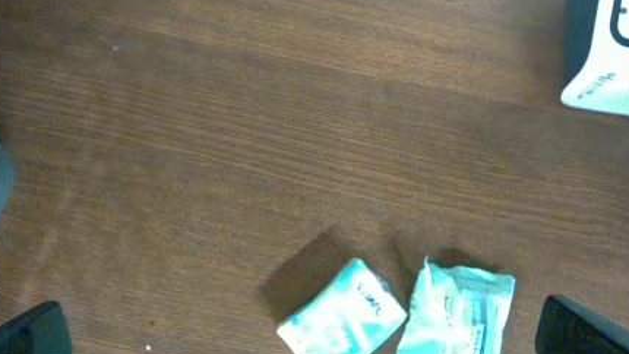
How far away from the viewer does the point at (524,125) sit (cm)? 40.0 cm.
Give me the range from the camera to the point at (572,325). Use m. 0.085 m.
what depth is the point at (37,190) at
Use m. 0.362 m.
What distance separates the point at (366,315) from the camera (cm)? 32.5 cm.
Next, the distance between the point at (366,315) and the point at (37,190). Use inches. 10.4 in.
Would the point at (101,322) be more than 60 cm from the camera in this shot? No.
